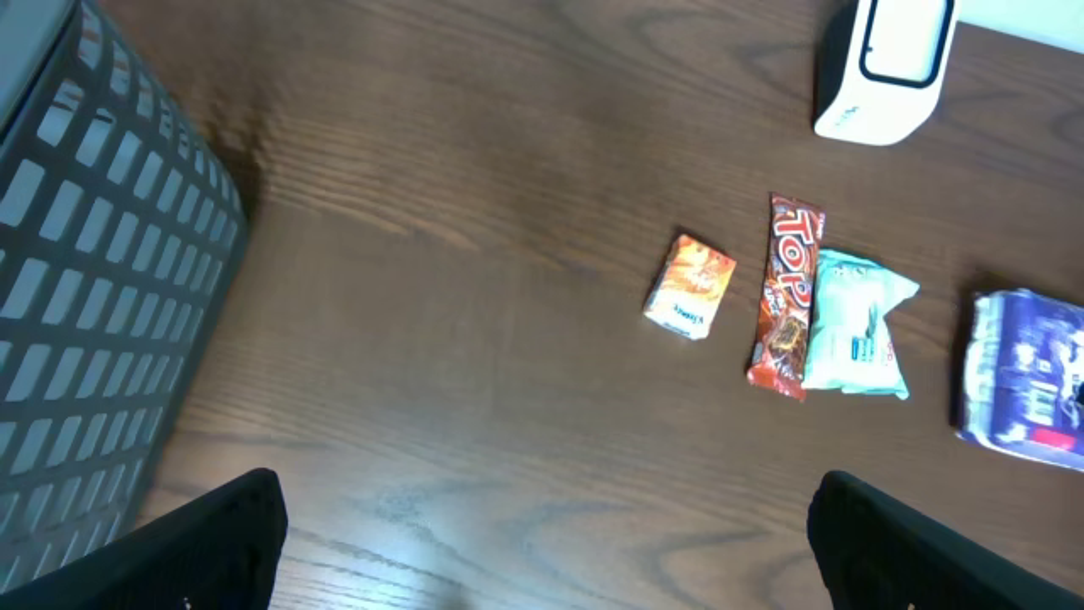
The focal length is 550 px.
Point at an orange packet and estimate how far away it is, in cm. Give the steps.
Location: (695, 278)
Edge pixels: (672, 329), (709, 247)
Apparent span = sqrt((709 - 672)^2 + (329 - 247)^2) = 90 px
True span ≈ 7.7 cm
Distance from the camera = focal length * true span / apparent span = 550 * 7.7 / 90 = 47.1 cm
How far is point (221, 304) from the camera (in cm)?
43.9
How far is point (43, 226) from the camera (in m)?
0.228
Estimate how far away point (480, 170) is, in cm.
48.5
